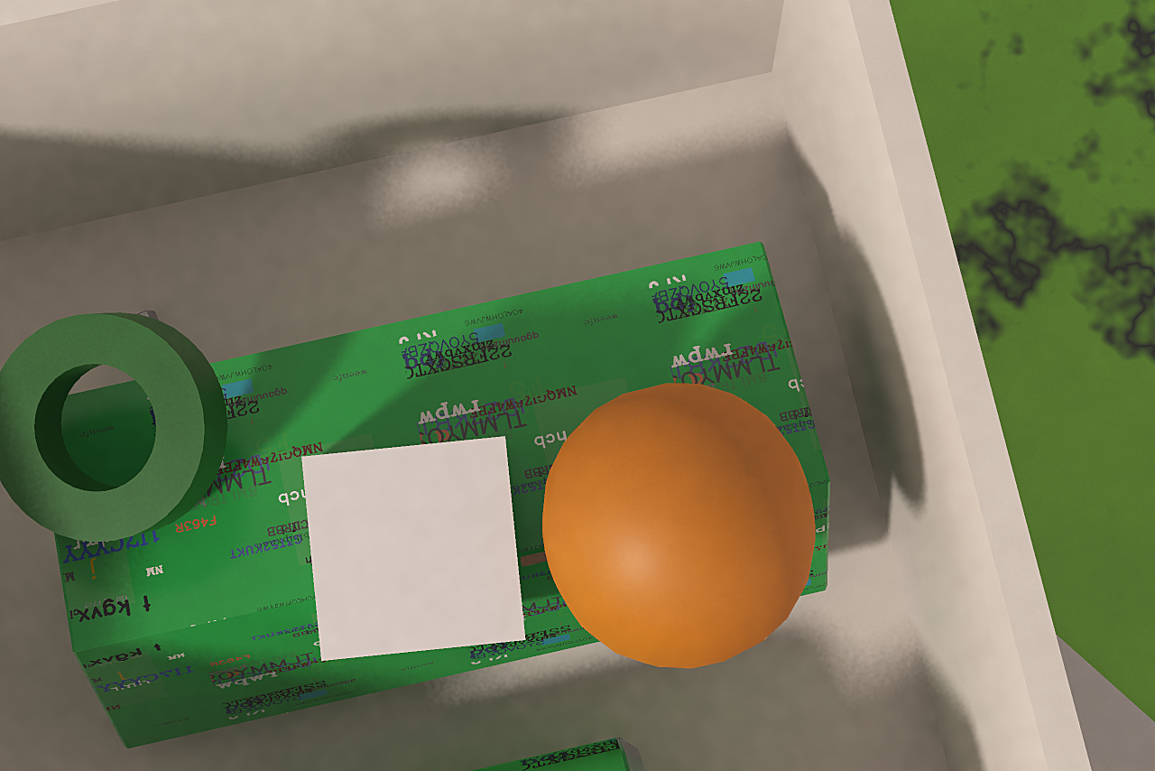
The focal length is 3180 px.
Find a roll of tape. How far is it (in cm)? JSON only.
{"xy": [175, 408], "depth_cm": 79.1}
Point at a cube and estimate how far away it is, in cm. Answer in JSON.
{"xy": [413, 548], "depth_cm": 77.0}
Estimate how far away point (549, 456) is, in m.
0.818
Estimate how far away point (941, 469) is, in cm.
77.5
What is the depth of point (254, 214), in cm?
91.9
